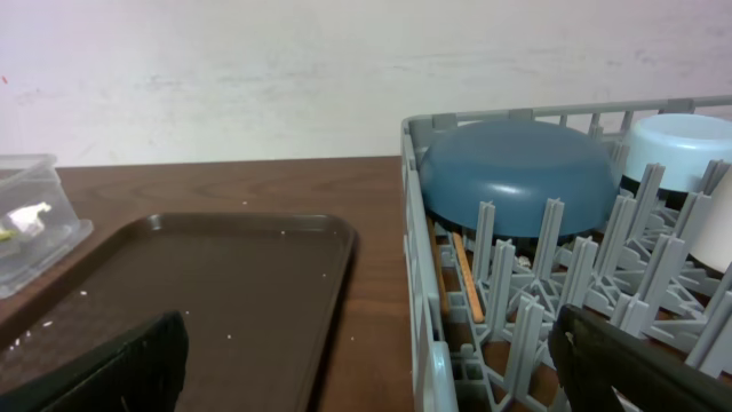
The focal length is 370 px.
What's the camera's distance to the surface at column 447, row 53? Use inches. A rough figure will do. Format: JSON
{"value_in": 21}

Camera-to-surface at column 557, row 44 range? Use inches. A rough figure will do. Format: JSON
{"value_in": 20}

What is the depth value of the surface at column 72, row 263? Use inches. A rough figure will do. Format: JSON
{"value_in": 17}

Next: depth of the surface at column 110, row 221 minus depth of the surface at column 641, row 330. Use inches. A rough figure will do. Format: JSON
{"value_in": 10}

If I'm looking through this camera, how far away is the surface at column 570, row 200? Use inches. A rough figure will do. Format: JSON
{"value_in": 12}

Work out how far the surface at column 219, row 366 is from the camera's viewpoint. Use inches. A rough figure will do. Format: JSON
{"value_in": 11}

